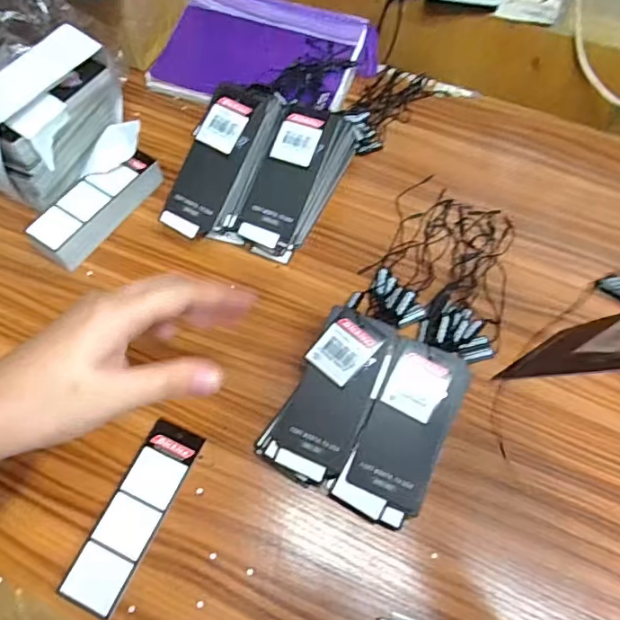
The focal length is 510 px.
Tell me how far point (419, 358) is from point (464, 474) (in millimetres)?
89

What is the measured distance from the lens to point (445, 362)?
1.180ft

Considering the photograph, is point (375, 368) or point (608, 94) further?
point (608, 94)

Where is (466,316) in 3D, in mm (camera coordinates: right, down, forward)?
(127, 5, 411)

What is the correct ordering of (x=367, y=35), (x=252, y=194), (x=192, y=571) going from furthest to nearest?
(x=367, y=35), (x=252, y=194), (x=192, y=571)

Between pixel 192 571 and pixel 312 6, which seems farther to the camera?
pixel 312 6

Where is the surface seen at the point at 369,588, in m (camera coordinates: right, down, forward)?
(0.038, 0.177, 0.327)

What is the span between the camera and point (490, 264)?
0.446 meters

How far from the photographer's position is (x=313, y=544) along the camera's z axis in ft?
1.105

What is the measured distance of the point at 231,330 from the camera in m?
0.406

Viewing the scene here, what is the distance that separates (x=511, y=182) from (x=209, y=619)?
447 millimetres

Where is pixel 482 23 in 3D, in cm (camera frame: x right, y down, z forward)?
(17.4, -29.0, 51.1)

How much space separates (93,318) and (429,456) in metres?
0.232

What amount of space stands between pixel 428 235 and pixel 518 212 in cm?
9.4

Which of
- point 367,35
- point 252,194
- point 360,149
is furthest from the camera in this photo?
point 367,35

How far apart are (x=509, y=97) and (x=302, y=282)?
326 millimetres

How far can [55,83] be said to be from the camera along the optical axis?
0.407 meters

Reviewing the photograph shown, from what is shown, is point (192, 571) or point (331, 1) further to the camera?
point (331, 1)

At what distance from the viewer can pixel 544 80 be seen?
525 millimetres

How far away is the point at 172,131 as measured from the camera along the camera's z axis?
0.519m

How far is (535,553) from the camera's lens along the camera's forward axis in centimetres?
33.8

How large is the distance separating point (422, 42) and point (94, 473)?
520mm

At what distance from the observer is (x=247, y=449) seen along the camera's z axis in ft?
1.194
